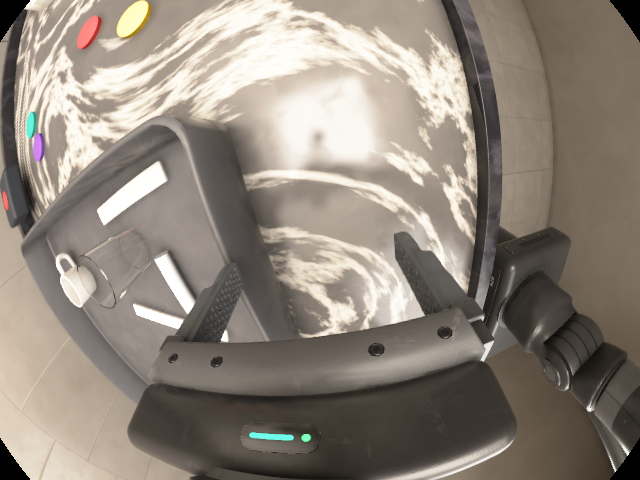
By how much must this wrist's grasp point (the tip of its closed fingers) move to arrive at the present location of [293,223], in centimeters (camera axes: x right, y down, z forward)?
(-2.4, -3.2, 8.7)

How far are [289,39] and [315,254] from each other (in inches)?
9.23

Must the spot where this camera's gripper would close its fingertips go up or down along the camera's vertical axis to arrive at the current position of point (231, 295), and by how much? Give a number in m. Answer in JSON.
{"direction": "down", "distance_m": 0.022}

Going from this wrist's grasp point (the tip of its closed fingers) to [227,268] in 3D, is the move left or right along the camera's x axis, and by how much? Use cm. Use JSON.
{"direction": "left", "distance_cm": 6.0}

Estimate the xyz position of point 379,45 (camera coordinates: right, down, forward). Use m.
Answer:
(0.059, -0.192, 0.160)

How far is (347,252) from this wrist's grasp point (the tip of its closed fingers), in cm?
10.8

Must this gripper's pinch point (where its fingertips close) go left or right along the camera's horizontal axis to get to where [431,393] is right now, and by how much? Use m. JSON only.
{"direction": "right", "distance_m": 0.030}

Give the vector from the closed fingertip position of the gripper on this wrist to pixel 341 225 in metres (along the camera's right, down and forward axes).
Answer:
(0.027, -0.030, 0.088)

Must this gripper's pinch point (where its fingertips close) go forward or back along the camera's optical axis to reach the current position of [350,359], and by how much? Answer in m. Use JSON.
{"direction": "back", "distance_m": 0.098}

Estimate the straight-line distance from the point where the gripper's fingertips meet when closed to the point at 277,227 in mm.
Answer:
102

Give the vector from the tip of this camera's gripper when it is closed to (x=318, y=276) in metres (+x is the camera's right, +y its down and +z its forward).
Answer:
(0.002, 0.029, 0.116)

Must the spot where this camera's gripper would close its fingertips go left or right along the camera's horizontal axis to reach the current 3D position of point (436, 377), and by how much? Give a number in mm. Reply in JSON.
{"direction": "right", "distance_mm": 33}

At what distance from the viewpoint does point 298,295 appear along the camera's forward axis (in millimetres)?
282

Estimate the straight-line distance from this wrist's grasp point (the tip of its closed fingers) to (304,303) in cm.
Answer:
15.1

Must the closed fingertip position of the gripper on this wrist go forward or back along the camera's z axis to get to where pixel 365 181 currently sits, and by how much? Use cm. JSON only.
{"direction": "forward", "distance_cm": 6.8}

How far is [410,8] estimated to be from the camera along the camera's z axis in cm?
13.6

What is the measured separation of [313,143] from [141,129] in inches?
6.03

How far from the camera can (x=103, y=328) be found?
0.328 m

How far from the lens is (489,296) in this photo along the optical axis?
15.45 inches

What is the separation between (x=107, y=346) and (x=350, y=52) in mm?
732
